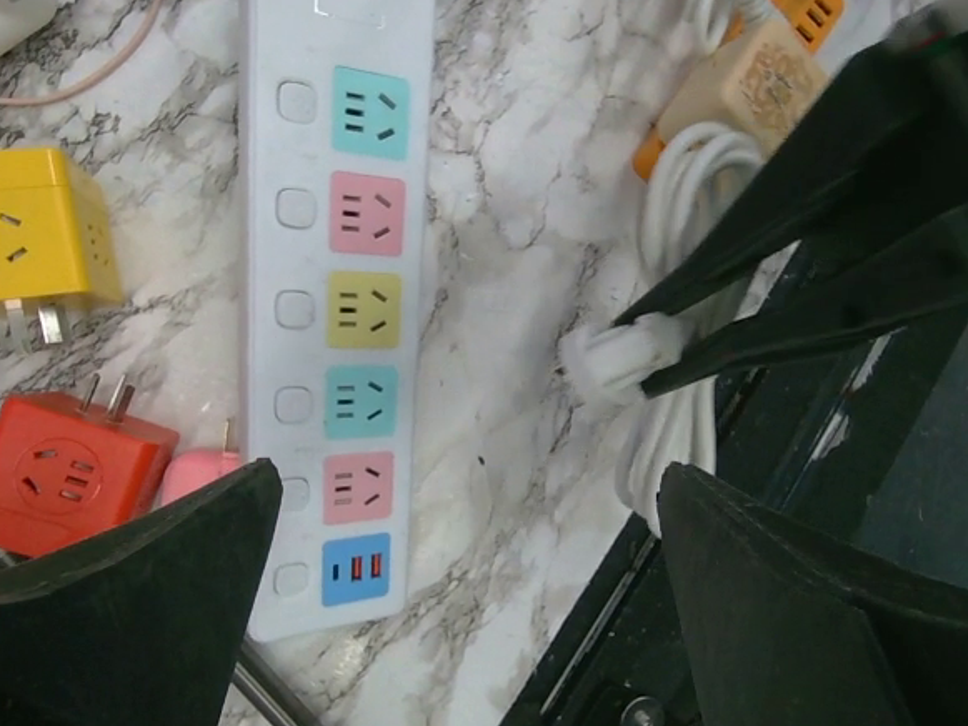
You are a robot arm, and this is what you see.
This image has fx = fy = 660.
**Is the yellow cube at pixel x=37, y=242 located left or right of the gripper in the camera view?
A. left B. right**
A

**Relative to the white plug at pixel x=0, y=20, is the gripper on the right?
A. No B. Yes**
B

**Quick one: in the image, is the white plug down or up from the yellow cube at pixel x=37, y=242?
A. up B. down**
A

